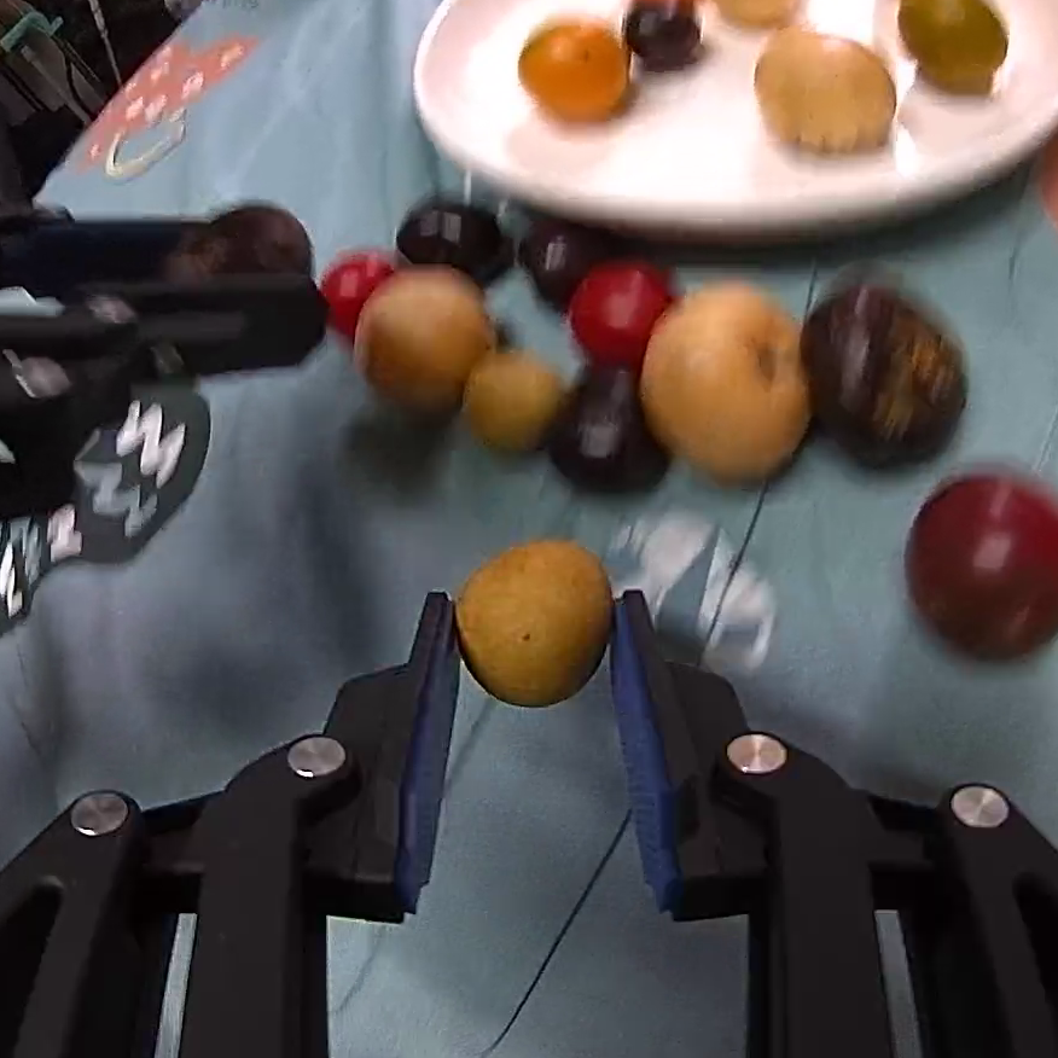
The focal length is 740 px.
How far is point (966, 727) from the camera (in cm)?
13.1
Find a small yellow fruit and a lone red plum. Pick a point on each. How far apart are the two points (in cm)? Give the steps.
Small yellow fruit: at (534, 621), depth ≈ 10.8 cm
Lone red plum: at (993, 567), depth ≈ 11.9 cm
Difference across the image ≈ 8.6 cm
Depth difference = 11.9 − 10.8 = 1.1 cm
Total distance = √(difference across the image² + depth difference²) = √(8.6² + 1.1²) = 8.7 cm
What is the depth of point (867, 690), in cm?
14.3
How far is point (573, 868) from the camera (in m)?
0.143
